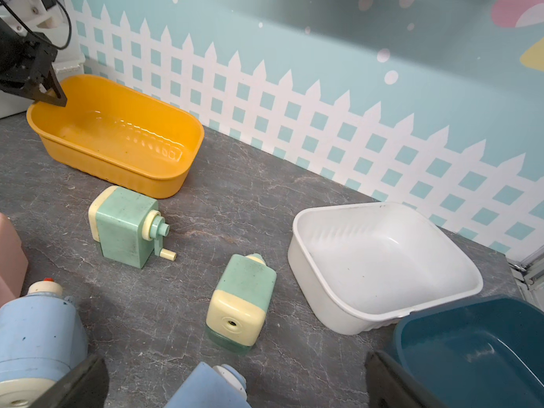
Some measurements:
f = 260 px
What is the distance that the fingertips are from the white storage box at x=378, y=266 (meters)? Around 0.401m
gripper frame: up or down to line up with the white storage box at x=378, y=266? Down
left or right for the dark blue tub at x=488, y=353 Right
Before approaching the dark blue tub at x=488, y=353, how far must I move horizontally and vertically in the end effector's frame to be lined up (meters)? 0.338m right, 0.211m down
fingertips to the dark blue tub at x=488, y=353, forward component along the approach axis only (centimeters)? Around 18.3cm
